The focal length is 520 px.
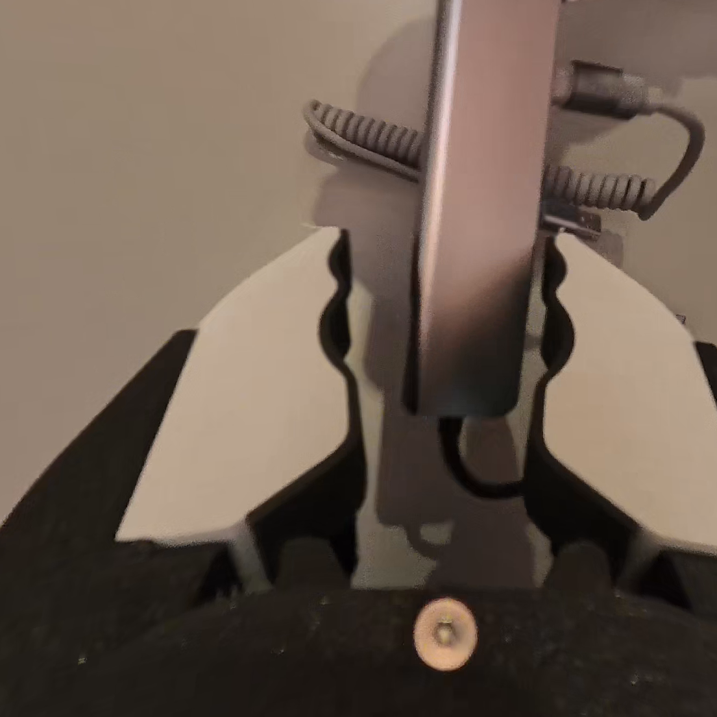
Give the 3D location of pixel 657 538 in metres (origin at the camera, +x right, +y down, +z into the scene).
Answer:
(0.036, 0.021, 0.060)

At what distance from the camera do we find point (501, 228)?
0.366 feet

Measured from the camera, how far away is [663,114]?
0.785 ft

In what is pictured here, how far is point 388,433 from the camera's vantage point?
20.1 centimetres

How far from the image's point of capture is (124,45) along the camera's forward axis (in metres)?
0.238

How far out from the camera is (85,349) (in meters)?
0.206

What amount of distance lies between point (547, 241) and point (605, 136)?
16.6 cm

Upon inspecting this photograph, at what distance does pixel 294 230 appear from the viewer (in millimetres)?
219

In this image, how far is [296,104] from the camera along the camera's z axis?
23.4 centimetres

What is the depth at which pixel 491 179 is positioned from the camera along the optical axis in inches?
4.31

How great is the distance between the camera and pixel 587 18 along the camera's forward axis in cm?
25.5

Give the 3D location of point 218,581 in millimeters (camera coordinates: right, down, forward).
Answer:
(-14, 24, 68)

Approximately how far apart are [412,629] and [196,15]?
280 mm

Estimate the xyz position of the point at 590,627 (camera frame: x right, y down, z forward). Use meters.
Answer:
(0.023, 0.025, 0.052)
